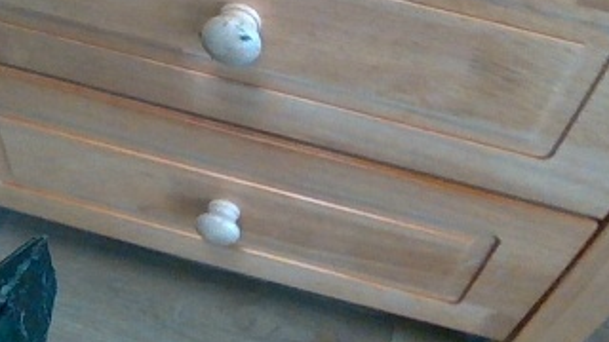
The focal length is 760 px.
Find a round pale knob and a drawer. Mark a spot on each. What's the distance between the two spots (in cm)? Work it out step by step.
Round pale knob: pixel (233, 40), depth: about 31.0 cm
Drawer: pixel (109, 164), depth: about 43.1 cm
Gap across the image: about 10.2 cm
Depth gap = 43.1 - 31.0 = 12.1 cm
Total distance = sqrt(gap across the image^2 + depth gap^2) = sqrt(10.2^2 + 12.1^2) = 15.8 cm
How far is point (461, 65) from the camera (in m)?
0.313
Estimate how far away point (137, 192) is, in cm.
44.7
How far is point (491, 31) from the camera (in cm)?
29.6
